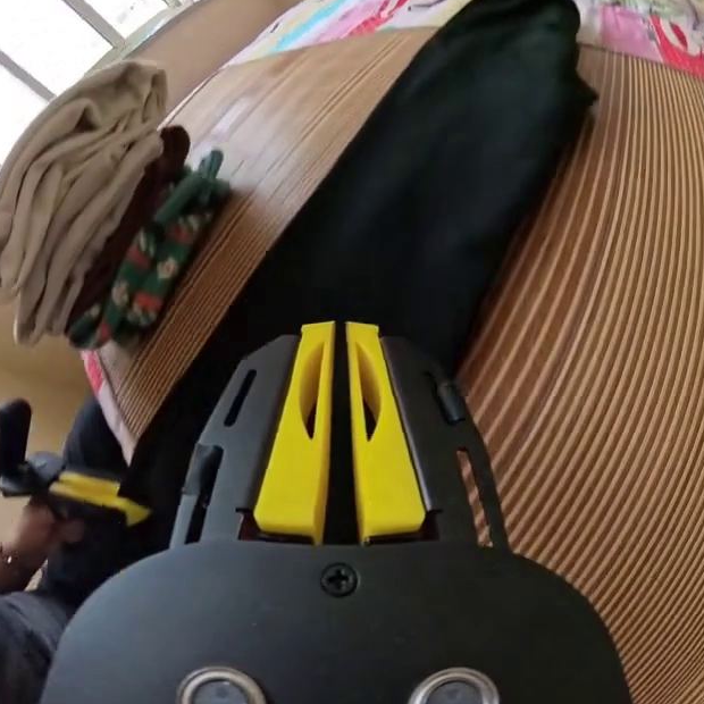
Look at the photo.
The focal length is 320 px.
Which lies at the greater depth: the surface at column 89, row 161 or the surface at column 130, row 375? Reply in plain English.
the surface at column 130, row 375
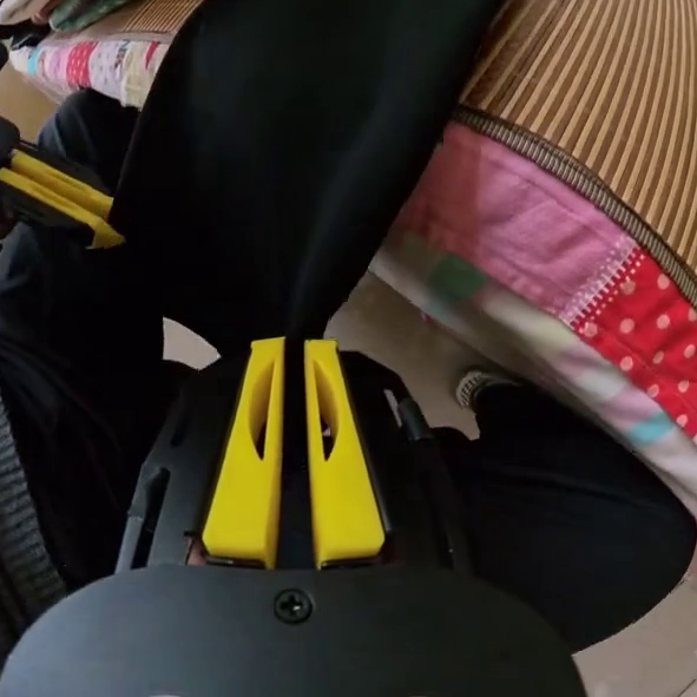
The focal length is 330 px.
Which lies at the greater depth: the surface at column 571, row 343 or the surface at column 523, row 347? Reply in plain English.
the surface at column 523, row 347
